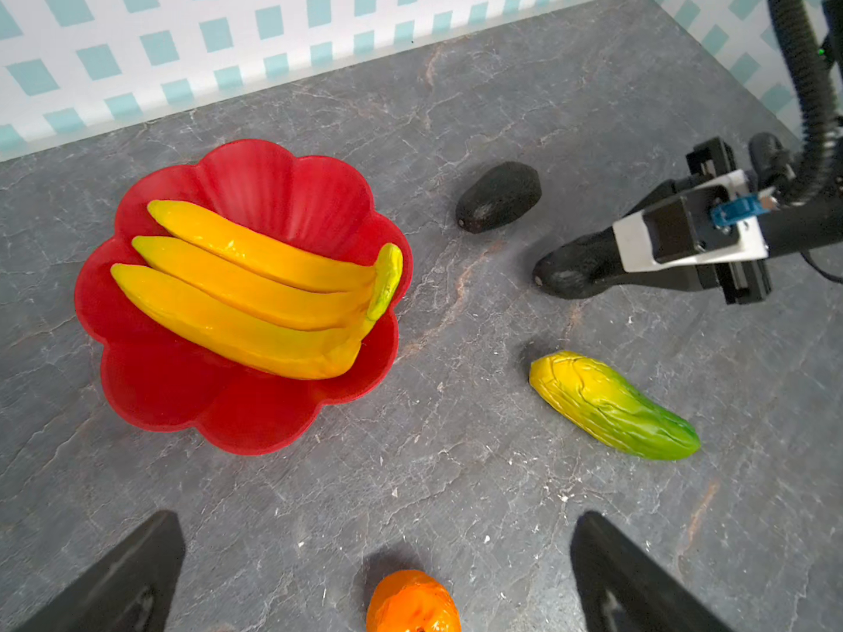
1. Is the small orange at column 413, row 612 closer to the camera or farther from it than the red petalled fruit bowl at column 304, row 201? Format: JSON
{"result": "closer"}
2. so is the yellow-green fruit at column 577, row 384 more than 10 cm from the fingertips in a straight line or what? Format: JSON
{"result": true}
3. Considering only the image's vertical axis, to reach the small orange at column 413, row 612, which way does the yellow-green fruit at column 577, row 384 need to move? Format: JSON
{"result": "down"}
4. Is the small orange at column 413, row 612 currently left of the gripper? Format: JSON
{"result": false}
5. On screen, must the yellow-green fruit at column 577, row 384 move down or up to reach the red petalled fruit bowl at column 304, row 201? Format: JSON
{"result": "up"}
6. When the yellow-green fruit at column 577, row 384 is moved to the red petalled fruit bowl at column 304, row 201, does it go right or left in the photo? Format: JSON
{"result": "left"}
